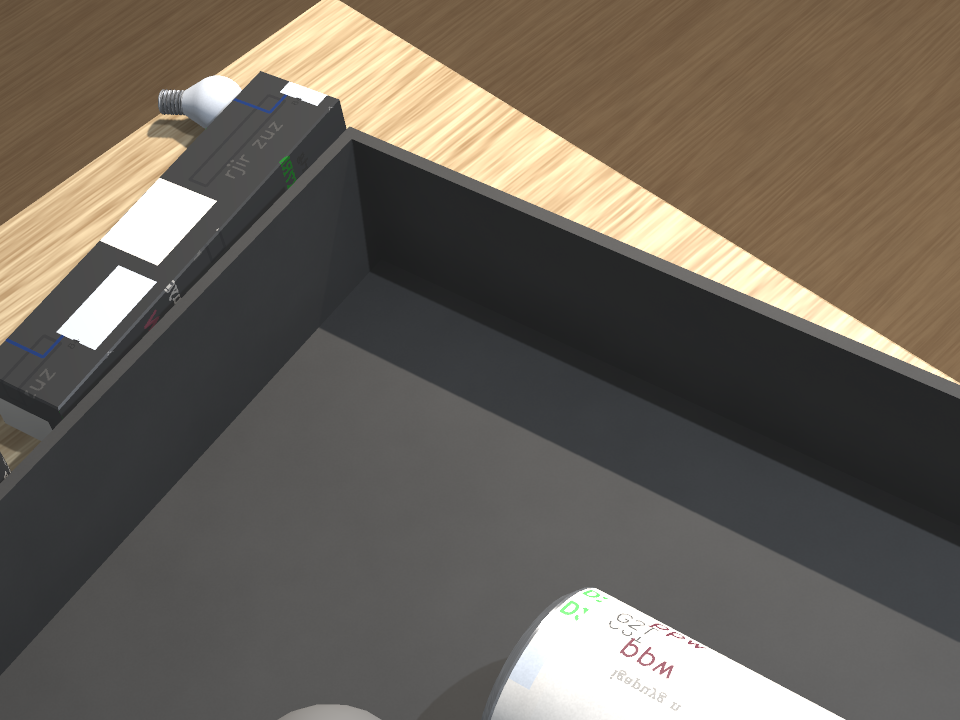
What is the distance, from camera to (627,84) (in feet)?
5.757

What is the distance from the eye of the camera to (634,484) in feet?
2.250

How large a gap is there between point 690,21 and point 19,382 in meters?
1.209

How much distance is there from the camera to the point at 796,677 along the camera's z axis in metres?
0.627

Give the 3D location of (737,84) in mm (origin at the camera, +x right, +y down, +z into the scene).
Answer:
(248, -265, 1736)

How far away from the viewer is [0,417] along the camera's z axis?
2.457 ft

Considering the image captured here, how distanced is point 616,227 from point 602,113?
0.978 meters

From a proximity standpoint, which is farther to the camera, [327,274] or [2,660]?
[327,274]

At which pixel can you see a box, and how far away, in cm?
(162, 248), 74.7 cm

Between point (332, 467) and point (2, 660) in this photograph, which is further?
point (332, 467)

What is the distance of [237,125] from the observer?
78.9cm

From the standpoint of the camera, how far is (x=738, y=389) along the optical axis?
2.233ft

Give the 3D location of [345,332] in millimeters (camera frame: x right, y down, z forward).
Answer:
(-56, -11, 751)

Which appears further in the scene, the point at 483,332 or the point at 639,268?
the point at 483,332

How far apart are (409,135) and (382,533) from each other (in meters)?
0.219

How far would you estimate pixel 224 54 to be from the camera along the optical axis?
1855 millimetres

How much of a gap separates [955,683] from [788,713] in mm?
103

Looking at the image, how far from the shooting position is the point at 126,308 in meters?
0.728
